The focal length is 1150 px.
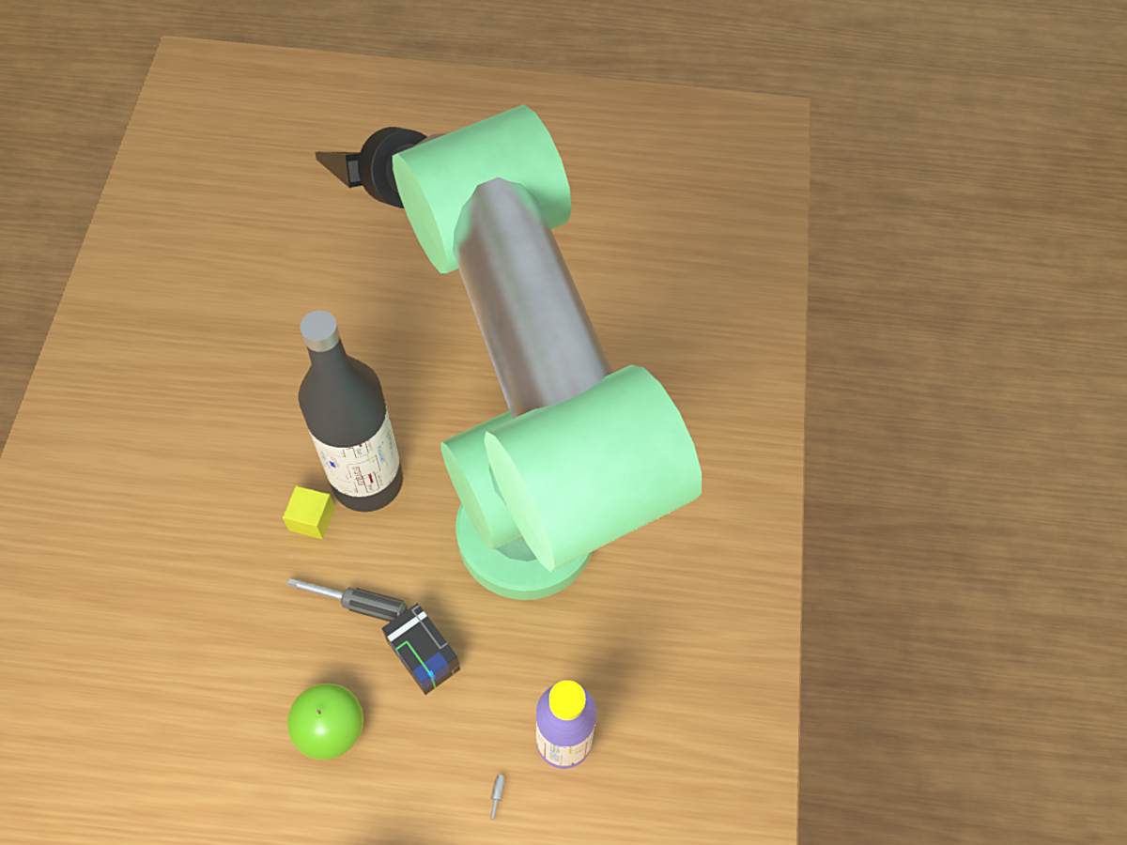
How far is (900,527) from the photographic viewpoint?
189.6 cm

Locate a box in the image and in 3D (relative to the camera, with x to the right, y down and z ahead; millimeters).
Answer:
(421,649), at (-135, 214, 1083)

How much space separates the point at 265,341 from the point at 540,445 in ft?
2.063

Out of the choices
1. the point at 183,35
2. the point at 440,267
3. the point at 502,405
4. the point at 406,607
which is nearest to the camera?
the point at 440,267

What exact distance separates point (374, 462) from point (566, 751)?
0.328 metres

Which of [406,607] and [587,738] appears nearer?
[587,738]

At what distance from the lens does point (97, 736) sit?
1085 millimetres

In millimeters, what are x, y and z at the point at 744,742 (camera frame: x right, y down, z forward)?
(172, 305, 1093)

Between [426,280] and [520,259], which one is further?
[426,280]

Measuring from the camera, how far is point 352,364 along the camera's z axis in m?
1.012

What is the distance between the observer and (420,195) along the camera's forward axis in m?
0.932

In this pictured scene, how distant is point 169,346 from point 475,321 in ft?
1.130

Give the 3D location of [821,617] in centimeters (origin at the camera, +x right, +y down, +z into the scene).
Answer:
(41.0, 31.0, 182.1)

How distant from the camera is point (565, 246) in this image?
4.466ft

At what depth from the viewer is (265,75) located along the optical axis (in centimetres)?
148.0

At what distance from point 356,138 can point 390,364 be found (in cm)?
33.5

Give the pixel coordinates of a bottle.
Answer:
(347, 420)

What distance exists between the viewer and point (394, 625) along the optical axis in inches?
43.06

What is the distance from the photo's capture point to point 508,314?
2.802ft
